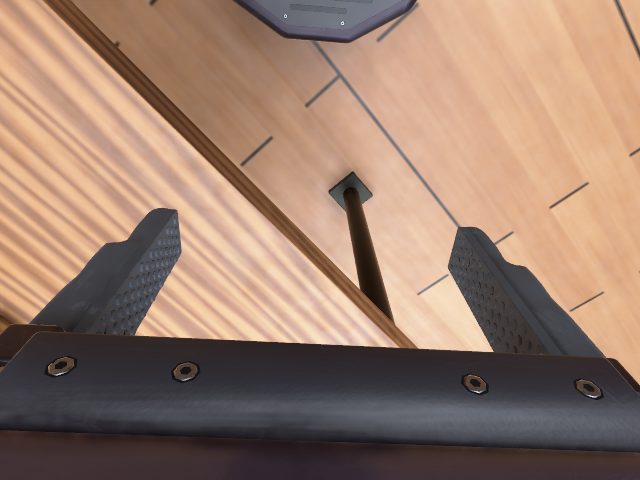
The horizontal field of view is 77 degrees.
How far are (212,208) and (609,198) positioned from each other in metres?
1.364

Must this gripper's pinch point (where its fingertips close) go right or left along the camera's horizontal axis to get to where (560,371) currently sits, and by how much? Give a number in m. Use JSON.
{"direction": "right", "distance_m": 0.046}

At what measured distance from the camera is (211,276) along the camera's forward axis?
0.457 meters

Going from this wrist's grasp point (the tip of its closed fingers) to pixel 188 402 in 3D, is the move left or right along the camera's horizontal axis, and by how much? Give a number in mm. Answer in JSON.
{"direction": "left", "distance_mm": 20}

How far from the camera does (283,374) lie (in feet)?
0.228

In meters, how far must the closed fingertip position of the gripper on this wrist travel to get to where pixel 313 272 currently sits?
0.296

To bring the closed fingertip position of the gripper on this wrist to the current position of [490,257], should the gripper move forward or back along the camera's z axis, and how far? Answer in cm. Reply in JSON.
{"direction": "back", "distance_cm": 2.4}

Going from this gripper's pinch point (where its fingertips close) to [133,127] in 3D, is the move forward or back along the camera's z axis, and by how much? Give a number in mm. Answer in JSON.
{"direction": "forward", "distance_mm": 214}

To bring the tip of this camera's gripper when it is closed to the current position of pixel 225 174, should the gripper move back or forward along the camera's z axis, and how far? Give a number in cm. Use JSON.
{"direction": "forward", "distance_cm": 24.4}

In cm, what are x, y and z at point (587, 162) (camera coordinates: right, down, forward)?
(82.2, -23.8, 123.3)

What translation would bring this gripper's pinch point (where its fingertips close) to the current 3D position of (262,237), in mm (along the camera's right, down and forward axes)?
(-62, -2, 271)

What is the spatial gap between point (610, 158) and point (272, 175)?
1.037m

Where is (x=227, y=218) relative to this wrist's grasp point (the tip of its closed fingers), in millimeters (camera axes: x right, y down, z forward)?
(-97, -22, 260)

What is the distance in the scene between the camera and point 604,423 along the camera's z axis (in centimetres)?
6.5

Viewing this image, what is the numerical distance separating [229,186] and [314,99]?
2.644ft

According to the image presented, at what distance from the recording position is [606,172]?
124.9 centimetres

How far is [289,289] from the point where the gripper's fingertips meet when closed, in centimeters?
31.1

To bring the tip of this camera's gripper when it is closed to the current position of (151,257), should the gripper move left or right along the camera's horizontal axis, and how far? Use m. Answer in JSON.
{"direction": "left", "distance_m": 0.054}

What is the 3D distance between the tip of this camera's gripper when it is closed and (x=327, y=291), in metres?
0.312

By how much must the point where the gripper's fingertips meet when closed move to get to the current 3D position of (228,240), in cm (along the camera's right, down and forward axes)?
(-9.9, 0.1, 27.2)
